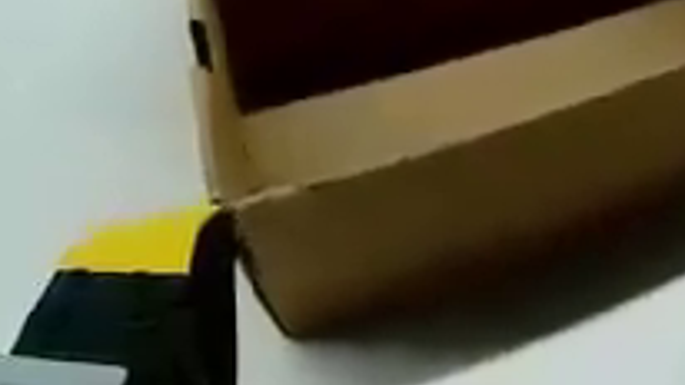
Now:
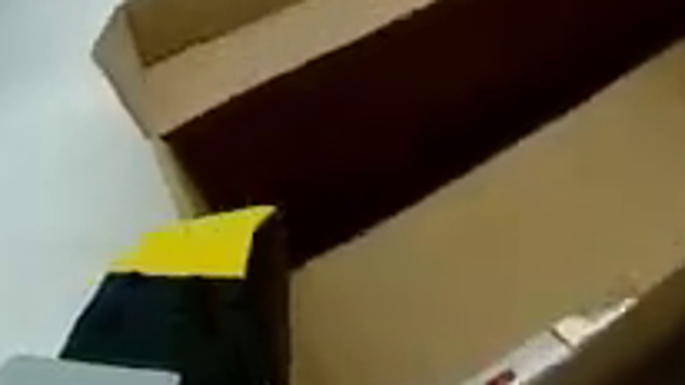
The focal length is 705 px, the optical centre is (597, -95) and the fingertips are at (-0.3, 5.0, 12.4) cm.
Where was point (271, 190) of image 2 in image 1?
[278, 22]
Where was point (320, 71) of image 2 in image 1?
out of view
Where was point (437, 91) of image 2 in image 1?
out of view
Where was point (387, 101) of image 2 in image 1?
out of view
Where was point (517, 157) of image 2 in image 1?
[508, 52]
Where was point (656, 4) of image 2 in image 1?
out of view
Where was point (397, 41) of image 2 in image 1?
out of view
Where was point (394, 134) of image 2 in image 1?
[399, 2]
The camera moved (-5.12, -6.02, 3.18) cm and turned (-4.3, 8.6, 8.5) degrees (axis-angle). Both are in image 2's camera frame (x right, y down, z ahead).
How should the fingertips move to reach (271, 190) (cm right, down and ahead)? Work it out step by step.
Match in image 1: (278, 22)
Lens distortion: too large to triangulate
Depth by eye ≈ 25.3 cm
Right of the camera ≈ -13.6 cm
Down from the camera ≈ 11.9 cm
Offset = (right, down, depth) - fingertips = (-13.6, 11.9, 25.3) - (-0.3, 5.0, 12.4) = (-13.3, 6.9, 12.9) cm
Between the fingers? no
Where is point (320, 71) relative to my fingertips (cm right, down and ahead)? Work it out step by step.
Match in image 1: out of view, so can't triangulate
Depth by eye ≈ 25.8 cm
Right of the camera ≈ -10.9 cm
Down from the camera ≈ 6.6 cm
Offset = (right, down, depth) - fingertips = (-10.9, 6.6, 25.8) - (-0.3, 5.0, 12.4) = (-10.6, 1.6, 13.4) cm
Between the fingers? no
